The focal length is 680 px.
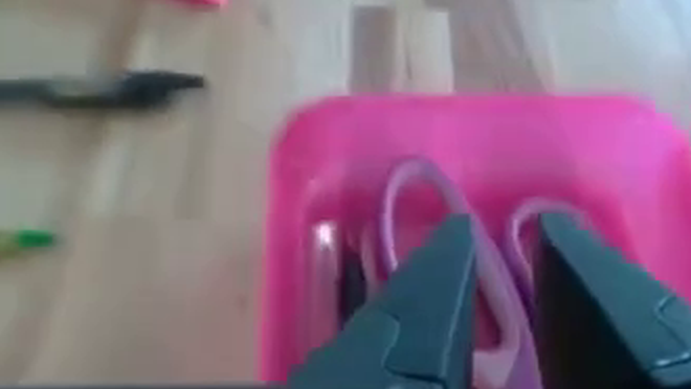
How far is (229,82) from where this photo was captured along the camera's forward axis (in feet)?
0.906

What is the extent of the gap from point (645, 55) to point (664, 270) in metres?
0.114

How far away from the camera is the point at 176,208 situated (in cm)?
24.5

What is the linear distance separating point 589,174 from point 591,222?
0.017 metres

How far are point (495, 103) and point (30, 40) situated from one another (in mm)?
189

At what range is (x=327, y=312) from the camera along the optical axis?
222 millimetres

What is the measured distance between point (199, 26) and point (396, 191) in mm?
122

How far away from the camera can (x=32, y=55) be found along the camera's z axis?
282 mm

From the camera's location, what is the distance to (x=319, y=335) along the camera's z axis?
0.716 feet

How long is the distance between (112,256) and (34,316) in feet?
0.090

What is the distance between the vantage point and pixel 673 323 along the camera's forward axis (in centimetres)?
6.5

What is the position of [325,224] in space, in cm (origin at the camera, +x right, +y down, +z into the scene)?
(-0.6, 1.0, 23.6)

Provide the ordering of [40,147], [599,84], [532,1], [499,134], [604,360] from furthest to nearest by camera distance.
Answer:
[532,1] → [599,84] → [40,147] → [499,134] → [604,360]

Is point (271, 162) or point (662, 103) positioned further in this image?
point (662, 103)

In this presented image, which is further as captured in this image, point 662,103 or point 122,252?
point 662,103

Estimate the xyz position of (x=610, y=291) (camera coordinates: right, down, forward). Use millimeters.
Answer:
(29, 11, 73)

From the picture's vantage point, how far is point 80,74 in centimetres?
27.7

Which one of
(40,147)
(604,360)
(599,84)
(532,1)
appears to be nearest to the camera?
(604,360)

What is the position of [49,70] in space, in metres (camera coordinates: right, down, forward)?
(-0.115, -0.050, 0.278)

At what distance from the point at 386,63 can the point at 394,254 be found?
93 mm

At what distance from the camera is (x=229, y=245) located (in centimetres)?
23.7

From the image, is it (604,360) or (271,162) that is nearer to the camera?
(604,360)

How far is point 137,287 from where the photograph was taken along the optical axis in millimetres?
229
